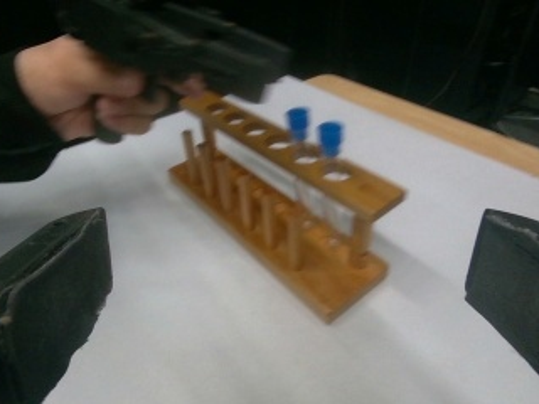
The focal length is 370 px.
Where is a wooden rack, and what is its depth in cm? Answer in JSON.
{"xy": [320, 260], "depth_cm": 28.7}
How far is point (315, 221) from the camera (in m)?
0.322
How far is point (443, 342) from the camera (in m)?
0.242
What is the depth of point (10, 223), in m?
0.377
